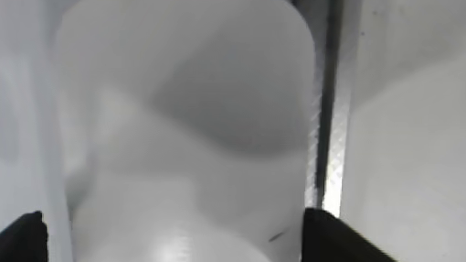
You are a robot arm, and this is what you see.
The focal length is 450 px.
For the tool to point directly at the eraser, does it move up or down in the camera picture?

up

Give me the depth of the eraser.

approx. 4.6 inches

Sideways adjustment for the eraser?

right: 0.2 inches

